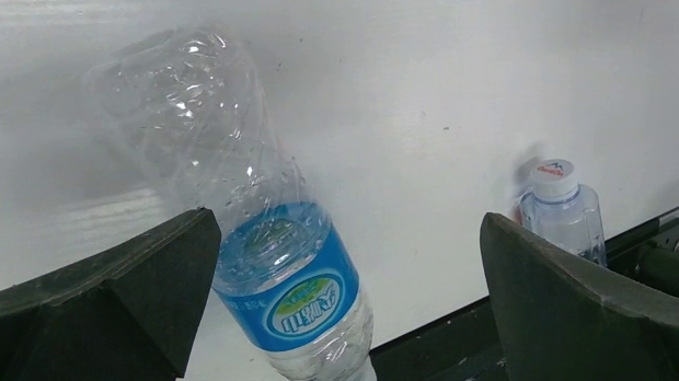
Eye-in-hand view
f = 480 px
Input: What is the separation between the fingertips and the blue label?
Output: 8.2 cm
